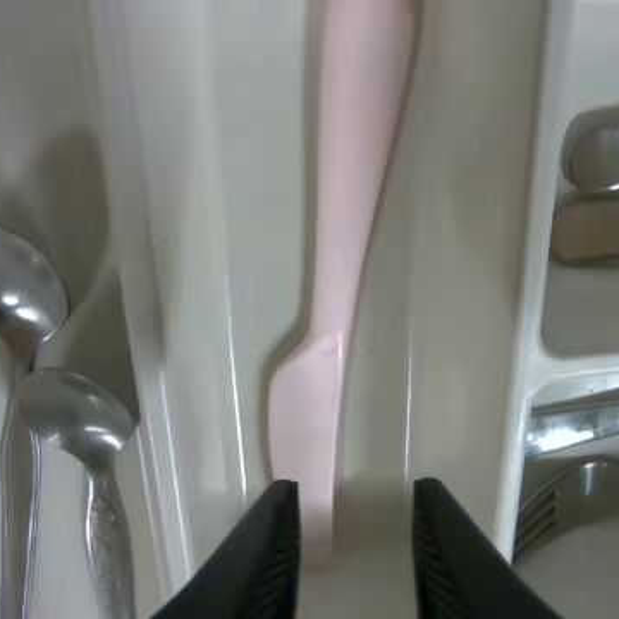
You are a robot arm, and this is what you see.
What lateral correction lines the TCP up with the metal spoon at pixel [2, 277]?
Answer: 87mm left or so.
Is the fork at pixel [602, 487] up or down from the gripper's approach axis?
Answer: The gripper should go down.
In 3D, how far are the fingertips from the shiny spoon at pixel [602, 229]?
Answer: I estimate 117mm.
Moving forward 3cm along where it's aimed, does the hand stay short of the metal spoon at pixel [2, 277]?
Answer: Yes.
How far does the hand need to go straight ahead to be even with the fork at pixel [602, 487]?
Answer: Still 83mm.
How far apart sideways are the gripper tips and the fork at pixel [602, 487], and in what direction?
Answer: 88mm right.
